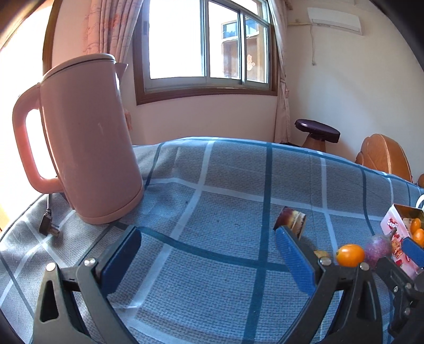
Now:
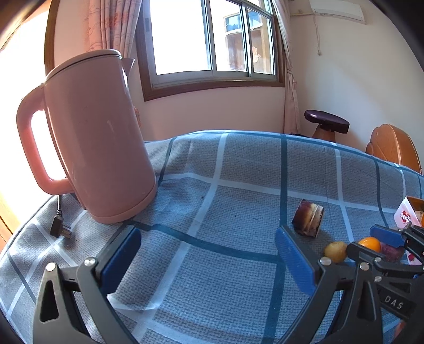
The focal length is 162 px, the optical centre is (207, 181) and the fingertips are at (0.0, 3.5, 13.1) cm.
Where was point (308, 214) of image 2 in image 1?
[289, 220]
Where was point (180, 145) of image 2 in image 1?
[168, 150]
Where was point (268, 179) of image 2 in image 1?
[252, 186]
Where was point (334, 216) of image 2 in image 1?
[318, 223]
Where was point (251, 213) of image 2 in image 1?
[234, 219]
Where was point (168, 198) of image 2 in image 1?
[153, 202]
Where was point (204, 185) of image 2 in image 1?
[189, 190]
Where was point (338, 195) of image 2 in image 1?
[323, 203]
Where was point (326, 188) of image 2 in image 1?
[310, 195]
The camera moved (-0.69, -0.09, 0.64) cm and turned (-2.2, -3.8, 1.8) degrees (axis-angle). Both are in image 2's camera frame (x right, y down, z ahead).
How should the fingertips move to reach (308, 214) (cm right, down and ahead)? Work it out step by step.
Match in image 1: (289, 220)
Lens distortion: too large to triangulate
Depth ≈ 15.3 cm
Right of the camera ≈ 11.2 cm
Down from the camera ≈ 3.7 cm
Offset = (right, down, depth) - fingertips = (11.2, 3.7, 15.3) - (0.0, 3.5, 13.1) = (11.2, 0.2, 2.2) cm
Between the fingers? no
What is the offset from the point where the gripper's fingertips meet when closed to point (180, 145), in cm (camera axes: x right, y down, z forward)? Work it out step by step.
Match in image 1: (168, 150)
Lens distortion: small
With the camera's turn undone = (168, 150) rotated by (2.2, 3.8, -1.8) degrees = (178, 145)
Parallax in x = 178 - 180 = -2 px, too small to triangulate
Depth ≈ 29.2 cm
Right of the camera = (x - centre x) × depth / focal length = (180 - 207) × 29.2 / 162 = -4.9 cm
Down from the camera = (y - centre y) × depth / focal length = (145 - 181) × 29.2 / 162 = -6.5 cm
Offset = (right, down, depth) - fingertips = (-4.9, -6.5, 29.2) - (0.0, 3.5, 13.1) = (-4.9, -10.0, 16.1) cm
Between the fingers? no
